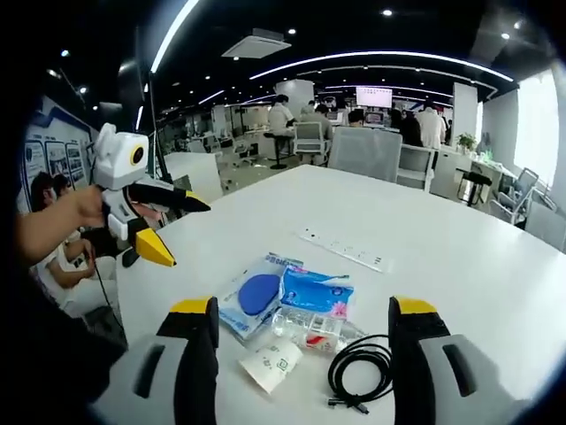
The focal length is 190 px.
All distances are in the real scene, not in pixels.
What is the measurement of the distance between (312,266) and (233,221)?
34.9cm

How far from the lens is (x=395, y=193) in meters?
0.79

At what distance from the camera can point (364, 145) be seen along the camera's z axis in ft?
3.48

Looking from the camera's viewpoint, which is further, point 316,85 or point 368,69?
point 316,85

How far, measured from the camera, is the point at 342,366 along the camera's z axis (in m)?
0.23

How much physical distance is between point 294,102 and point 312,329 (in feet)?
18.41

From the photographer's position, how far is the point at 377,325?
29.6cm

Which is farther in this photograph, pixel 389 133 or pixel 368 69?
pixel 368 69

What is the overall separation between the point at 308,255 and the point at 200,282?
29.3 centimetres

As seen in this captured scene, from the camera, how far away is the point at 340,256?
47.6 centimetres

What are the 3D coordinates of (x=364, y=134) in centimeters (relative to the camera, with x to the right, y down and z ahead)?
(40.7, -51.6, 105.2)

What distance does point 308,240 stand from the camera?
21.22 inches

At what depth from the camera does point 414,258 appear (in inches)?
17.31

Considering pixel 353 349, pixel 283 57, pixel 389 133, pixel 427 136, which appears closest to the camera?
pixel 353 349

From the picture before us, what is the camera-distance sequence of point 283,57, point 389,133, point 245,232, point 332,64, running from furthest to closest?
point 332,64, point 283,57, point 389,133, point 245,232

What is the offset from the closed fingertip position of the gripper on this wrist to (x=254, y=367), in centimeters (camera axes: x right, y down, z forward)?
(-7.3, 14.9, 5.9)

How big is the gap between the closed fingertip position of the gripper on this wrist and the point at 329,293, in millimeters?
221

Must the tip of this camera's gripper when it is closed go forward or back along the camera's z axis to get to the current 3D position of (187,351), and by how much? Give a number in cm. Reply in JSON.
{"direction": "back", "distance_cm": 7.5}

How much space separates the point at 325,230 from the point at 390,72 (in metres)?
5.81

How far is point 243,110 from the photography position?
16.407ft

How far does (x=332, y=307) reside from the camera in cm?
31.1

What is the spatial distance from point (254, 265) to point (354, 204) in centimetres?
45.8

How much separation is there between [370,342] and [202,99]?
23.478 feet

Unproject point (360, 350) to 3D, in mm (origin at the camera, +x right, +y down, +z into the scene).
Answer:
(104, 231, 251)

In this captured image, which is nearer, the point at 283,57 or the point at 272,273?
the point at 272,273

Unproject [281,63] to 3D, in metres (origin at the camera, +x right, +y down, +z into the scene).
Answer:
(-0.481, -3.993, 3.677)

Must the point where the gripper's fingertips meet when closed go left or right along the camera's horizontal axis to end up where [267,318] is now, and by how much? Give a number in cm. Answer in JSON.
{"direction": "left", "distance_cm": 7.3}
